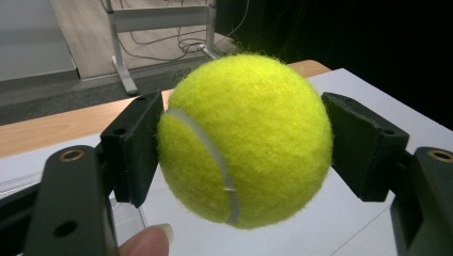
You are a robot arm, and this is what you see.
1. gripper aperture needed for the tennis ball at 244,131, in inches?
2.7 inches
